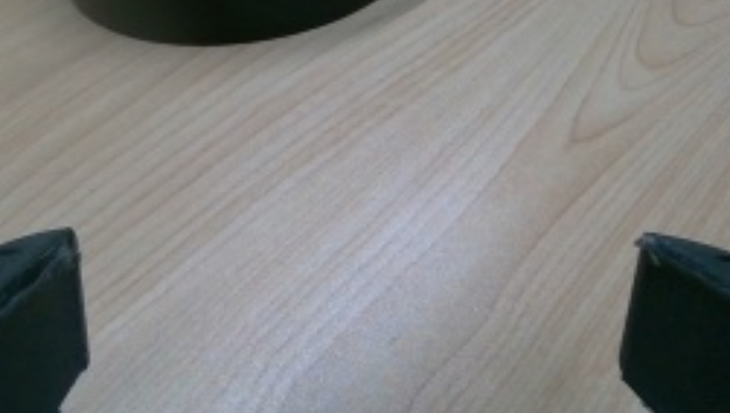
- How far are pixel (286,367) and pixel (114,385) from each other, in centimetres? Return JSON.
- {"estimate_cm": 3.8}
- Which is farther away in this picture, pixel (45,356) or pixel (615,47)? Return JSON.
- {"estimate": "pixel (615,47)"}
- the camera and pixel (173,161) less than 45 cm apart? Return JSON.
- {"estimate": true}
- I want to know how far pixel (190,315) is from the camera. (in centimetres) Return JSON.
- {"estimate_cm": 14.6}
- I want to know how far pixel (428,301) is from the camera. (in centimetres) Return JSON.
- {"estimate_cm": 15.0}
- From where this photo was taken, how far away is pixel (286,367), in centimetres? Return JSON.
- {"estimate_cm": 13.7}
